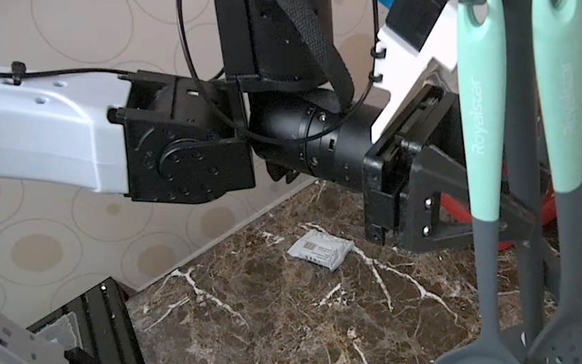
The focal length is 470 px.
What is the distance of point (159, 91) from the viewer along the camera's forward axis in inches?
14.00

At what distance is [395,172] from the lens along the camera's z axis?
0.920ft

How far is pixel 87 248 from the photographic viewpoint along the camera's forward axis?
80.0 centimetres

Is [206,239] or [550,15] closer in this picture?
[550,15]

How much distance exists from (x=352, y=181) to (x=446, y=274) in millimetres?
323

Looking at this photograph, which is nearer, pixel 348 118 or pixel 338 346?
pixel 348 118

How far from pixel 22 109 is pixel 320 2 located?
176 mm

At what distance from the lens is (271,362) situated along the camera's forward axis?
1.913ft

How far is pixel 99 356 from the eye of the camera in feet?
2.338

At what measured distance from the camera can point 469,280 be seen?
554 millimetres

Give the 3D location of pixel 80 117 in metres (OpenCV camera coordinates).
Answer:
(-0.116, -0.032, 0.317)

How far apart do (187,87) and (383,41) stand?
156 millimetres

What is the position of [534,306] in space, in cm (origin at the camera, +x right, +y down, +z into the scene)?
(15.6, 7.4, 27.1)

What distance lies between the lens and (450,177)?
0.255 meters

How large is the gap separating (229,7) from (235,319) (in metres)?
0.452

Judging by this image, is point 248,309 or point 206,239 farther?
point 206,239

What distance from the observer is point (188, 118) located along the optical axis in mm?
330

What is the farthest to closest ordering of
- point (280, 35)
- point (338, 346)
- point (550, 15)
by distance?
point (338, 346)
point (280, 35)
point (550, 15)

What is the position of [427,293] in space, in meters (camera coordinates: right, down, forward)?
(0.173, 0.131, 0.563)

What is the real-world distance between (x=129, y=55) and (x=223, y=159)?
17.49 inches

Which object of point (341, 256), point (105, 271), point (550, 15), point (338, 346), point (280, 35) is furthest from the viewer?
point (105, 271)

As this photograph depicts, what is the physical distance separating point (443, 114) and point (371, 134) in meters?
0.050

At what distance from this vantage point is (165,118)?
324 millimetres
